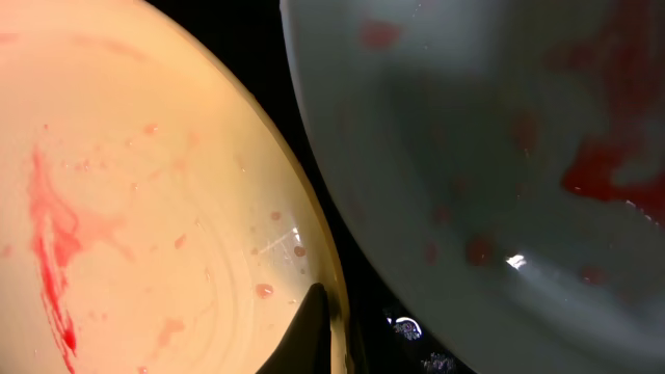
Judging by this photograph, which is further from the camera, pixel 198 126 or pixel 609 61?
pixel 198 126

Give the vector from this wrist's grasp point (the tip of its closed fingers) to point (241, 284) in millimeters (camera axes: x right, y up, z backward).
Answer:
(-26, 5, -6)

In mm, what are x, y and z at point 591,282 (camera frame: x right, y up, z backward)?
(63, -23, -80)

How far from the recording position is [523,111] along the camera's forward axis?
7.5 centimetres

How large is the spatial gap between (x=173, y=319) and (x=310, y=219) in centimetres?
6.1

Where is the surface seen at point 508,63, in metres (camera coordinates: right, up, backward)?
(0.039, 0.027, -0.073)

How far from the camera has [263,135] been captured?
0.289 ft

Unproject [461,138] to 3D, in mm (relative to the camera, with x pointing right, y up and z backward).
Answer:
(31, 11, -79)

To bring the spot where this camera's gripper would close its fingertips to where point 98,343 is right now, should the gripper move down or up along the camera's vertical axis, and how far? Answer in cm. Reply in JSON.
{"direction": "down", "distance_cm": 2.2}

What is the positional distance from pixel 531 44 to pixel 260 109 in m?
0.064

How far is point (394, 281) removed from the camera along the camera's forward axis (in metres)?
0.082

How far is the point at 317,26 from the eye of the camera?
0.076m

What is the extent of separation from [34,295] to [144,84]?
9.5cm

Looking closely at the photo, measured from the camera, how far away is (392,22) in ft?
0.248

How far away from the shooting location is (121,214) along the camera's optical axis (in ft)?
0.341

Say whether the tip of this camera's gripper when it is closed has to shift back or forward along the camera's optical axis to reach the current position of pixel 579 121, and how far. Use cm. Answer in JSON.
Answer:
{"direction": "back", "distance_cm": 2.2}

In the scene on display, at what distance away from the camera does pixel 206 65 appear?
0.286ft

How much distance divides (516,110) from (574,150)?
0.050 ft

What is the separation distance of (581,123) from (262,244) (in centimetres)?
8.3

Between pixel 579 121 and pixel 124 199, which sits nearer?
pixel 579 121

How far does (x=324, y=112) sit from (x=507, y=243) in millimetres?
55

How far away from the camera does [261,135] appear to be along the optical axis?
8.8 centimetres

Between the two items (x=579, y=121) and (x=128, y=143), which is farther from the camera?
(x=128, y=143)

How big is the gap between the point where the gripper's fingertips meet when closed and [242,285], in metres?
0.027

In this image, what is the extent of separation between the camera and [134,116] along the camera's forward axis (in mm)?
96
